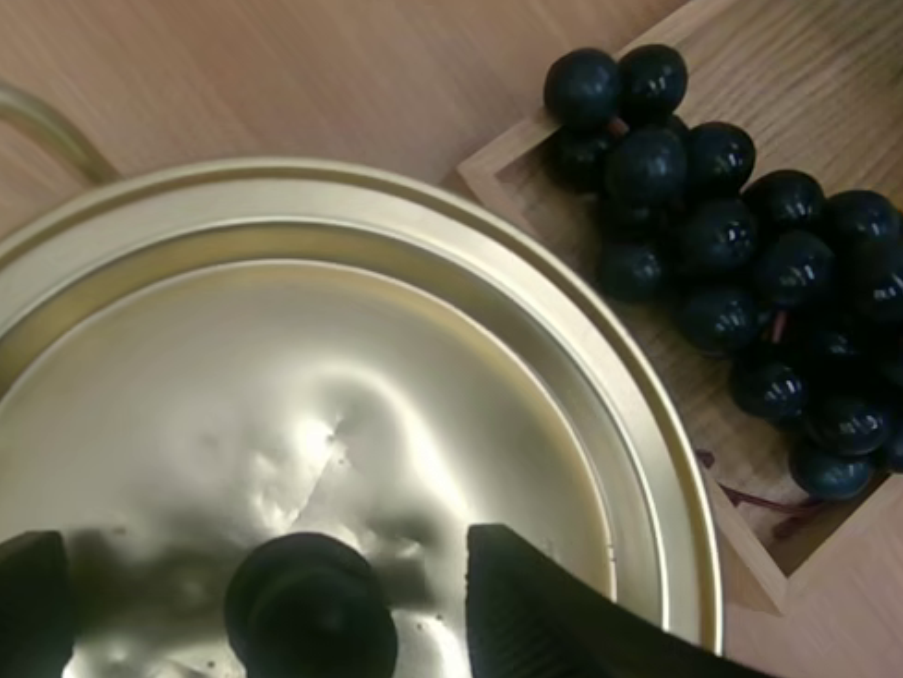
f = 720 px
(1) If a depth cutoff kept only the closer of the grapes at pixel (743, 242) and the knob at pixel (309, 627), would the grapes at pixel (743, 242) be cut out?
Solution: Yes
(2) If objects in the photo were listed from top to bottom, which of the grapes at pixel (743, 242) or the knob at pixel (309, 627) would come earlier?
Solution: The grapes
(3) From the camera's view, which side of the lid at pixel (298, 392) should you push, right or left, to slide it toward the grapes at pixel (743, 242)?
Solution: Left
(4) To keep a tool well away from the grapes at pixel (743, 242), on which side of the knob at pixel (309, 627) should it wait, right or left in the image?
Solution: Left
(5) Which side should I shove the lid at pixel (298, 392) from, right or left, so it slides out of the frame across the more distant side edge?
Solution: Left
